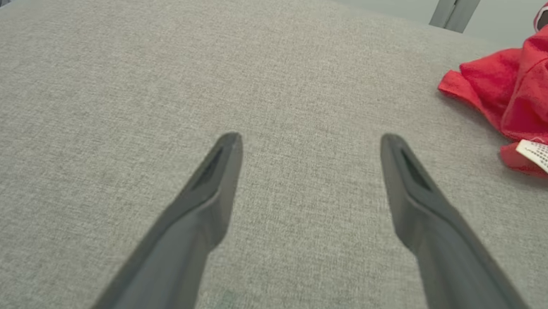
### Estimate the distance from the camera to point (460,60).
32 centimeters

### How far back from the lens is point (356,80)?
27 centimeters

### How far back from the lens is point (215,167)?
9 centimeters

### Estimate the real-world distance between point (460,60) and point (215,167).
32 centimeters

### What's the range from the camera to point (380,90)?
26 centimeters

